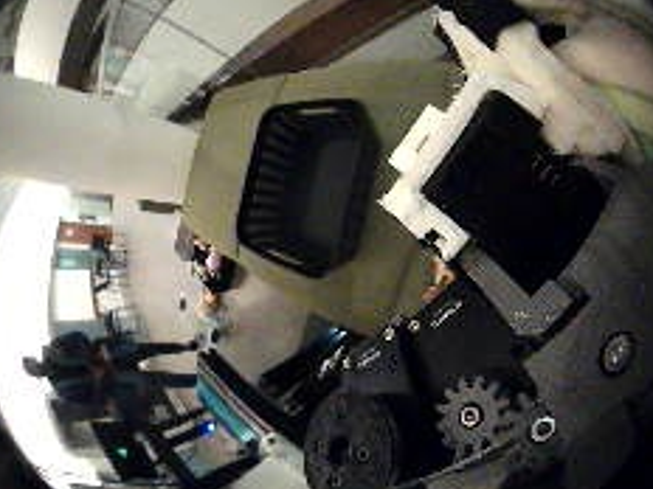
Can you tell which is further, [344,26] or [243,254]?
[344,26]

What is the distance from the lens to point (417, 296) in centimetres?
46.0

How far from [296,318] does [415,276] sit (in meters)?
0.96

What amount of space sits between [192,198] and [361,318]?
3.272ft

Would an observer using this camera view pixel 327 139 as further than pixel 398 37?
No

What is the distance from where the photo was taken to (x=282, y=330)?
1.33m

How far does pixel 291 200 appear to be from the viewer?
2.040ft

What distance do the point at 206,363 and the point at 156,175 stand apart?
4.105 ft

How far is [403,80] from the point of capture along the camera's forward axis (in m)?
0.44

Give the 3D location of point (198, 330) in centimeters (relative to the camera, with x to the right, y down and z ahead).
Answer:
(-109.3, 77.7, 163.6)

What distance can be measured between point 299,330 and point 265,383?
2.979 feet

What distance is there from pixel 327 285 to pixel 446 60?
14.823ft

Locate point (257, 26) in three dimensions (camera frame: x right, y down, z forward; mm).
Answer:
(-1209, -3631, 2318)

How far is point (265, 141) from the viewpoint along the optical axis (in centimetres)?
51.9

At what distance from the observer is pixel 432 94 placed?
0.41 metres

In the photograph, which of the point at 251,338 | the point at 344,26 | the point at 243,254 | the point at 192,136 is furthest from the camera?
the point at 344,26

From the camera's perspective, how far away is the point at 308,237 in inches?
23.52

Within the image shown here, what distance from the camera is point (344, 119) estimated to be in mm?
452

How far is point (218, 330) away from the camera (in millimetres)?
1564

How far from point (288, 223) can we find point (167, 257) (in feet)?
9.08

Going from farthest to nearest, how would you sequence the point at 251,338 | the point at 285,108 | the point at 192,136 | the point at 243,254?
1. the point at 251,338
2. the point at 192,136
3. the point at 243,254
4. the point at 285,108

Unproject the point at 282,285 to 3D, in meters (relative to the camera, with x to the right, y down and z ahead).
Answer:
(-0.136, 0.131, 0.669)

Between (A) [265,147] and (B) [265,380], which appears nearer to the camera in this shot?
(B) [265,380]
